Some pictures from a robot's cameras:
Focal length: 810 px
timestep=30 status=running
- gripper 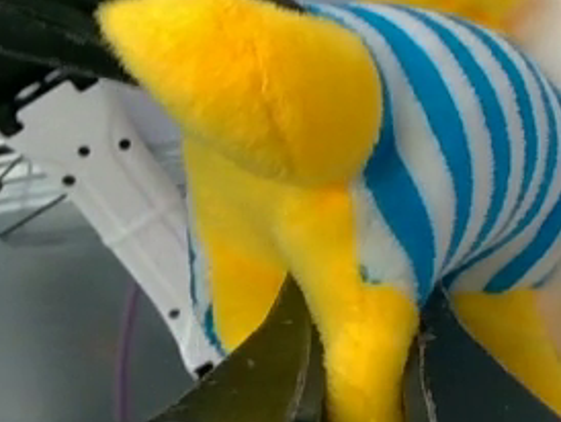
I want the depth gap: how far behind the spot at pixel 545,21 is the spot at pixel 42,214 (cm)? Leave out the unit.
75.7

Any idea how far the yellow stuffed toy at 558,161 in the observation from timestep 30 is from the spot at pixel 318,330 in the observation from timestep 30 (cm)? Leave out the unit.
6.0

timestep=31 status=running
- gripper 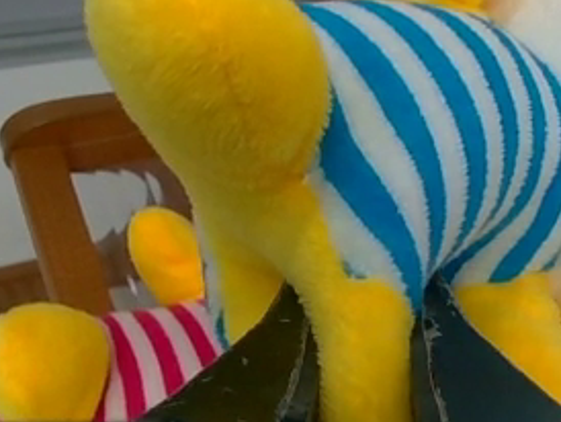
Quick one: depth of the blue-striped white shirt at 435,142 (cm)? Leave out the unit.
11.0

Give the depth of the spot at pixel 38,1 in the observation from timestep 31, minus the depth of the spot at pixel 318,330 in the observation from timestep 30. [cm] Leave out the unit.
51.0

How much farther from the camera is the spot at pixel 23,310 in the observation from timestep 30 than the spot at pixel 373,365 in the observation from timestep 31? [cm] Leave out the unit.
74.1

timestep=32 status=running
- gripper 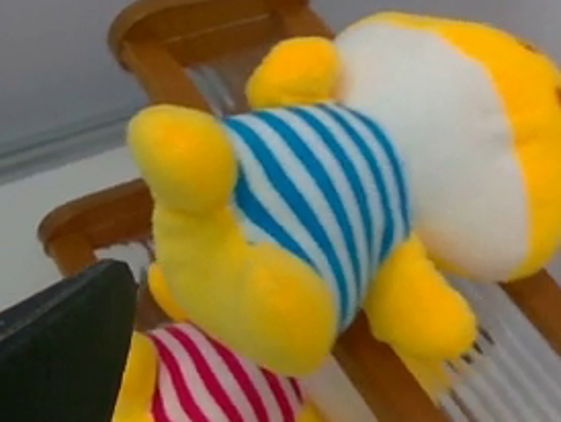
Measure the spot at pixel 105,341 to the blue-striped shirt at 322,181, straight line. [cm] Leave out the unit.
12.7

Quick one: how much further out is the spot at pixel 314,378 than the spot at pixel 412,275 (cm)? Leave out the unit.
9.0

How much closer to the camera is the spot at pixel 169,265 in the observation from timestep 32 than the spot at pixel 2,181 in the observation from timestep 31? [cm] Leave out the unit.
24.5

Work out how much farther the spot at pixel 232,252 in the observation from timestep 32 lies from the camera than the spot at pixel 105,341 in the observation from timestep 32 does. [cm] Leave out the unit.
10.6

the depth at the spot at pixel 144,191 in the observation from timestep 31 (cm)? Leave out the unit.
36.8

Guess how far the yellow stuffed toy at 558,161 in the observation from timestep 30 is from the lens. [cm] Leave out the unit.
13.8

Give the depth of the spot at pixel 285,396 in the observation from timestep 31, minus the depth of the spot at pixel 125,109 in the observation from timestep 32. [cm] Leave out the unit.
-70.9

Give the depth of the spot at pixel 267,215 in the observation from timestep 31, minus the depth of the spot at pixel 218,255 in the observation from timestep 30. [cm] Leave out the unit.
-3.7

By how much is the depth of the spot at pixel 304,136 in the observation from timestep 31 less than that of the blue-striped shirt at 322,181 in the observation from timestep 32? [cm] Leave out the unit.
15.5

